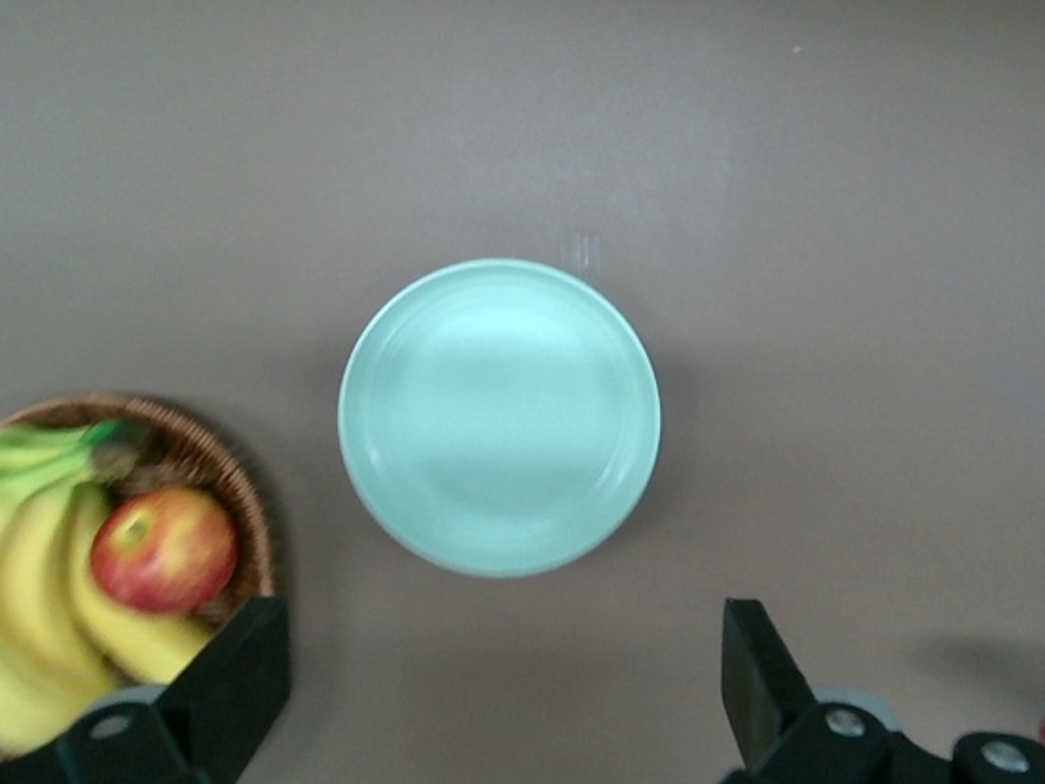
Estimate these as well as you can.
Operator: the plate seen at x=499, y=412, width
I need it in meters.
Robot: 0.197
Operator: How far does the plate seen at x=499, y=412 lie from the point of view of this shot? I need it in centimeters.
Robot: 47.4
